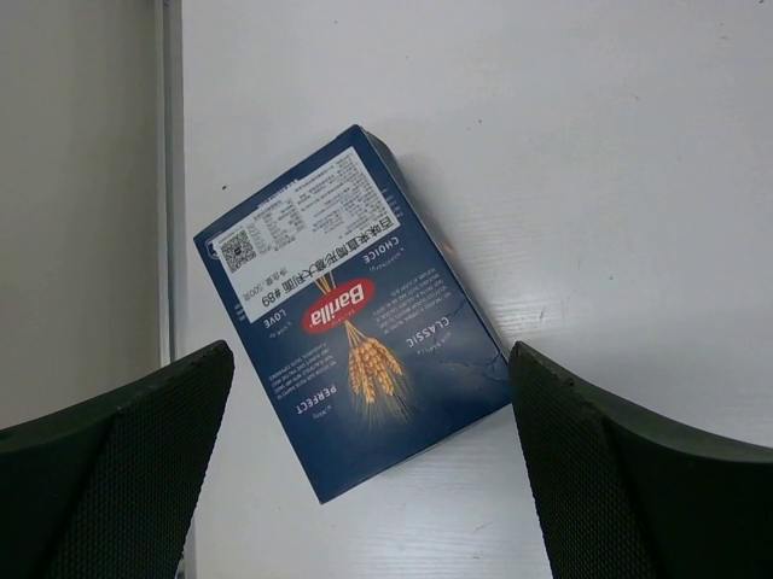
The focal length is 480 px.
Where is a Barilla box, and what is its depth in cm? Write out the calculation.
Position in the image: (377, 358)
Opposite edges: (279, 179), (422, 449)
Span in the image = √((422 − 279)² + (449 − 179)²) = 306 px
True span ≈ 18.9 cm
Distance = focal length × true span / span in the image = 480 × 18.9 / 306 = 29.6 cm
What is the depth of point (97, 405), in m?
0.093
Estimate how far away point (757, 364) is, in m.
0.285
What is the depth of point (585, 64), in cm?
33.4
